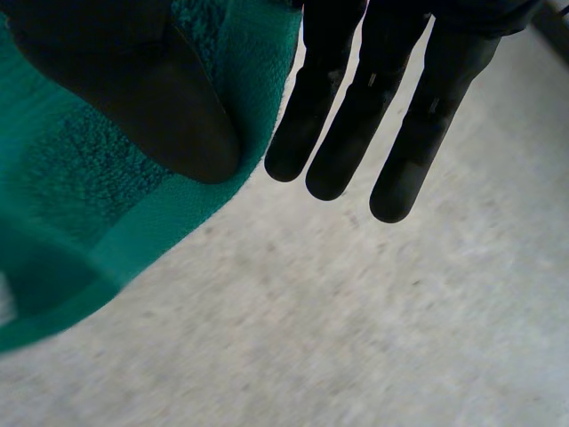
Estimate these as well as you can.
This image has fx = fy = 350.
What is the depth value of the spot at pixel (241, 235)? The spot at pixel (241, 235) sits about 58.9 cm away.
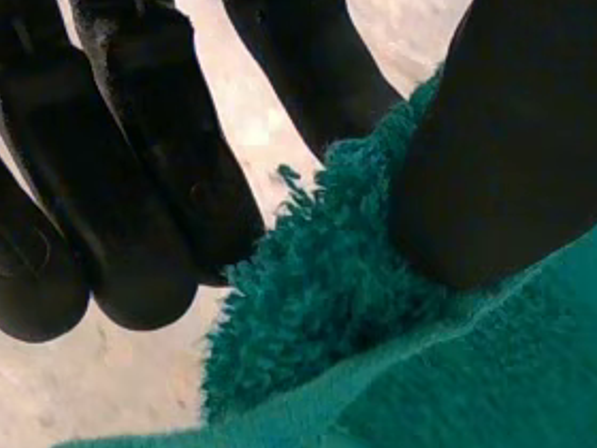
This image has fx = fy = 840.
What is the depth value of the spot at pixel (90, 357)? The spot at pixel (90, 357) sits about 68.1 cm away.
